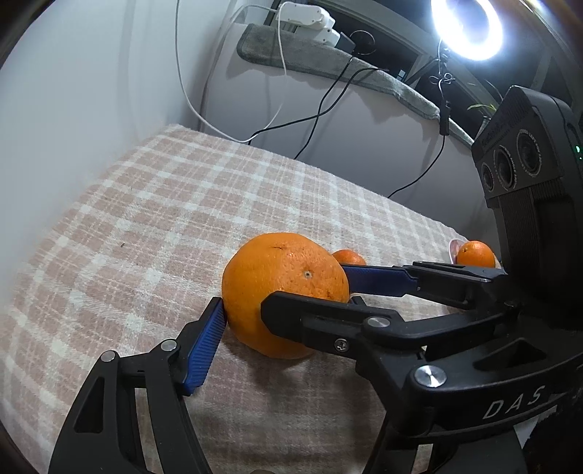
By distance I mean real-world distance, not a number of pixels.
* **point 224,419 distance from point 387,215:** 12.4in
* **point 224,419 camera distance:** 3.7in
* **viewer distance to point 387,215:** 12.1in
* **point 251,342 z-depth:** 4.0in
